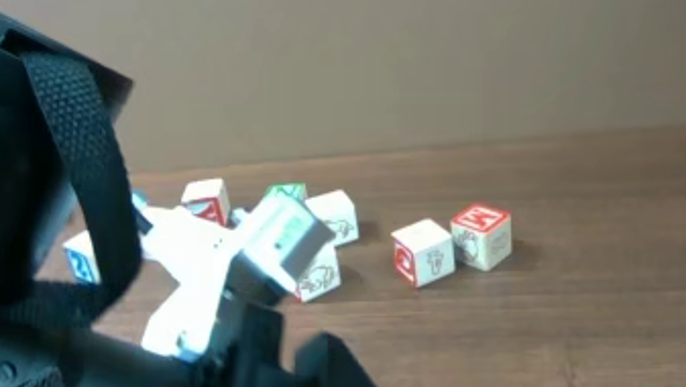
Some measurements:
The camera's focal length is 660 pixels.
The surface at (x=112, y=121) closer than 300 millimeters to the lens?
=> Yes
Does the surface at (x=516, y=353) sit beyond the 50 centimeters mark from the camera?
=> No
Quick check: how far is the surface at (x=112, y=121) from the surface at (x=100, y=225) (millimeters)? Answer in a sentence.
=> The vector from the surface at (x=112, y=121) to the surface at (x=100, y=225) has a length of 27 millimeters.
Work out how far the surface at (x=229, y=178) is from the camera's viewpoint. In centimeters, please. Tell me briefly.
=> The surface at (x=229, y=178) sits 63.6 centimeters from the camera.
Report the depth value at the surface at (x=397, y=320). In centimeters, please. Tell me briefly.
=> The surface at (x=397, y=320) is at a depth of 40.8 centimeters.
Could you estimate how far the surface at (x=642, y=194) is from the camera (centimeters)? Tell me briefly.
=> The surface at (x=642, y=194) sits 49.4 centimeters from the camera.
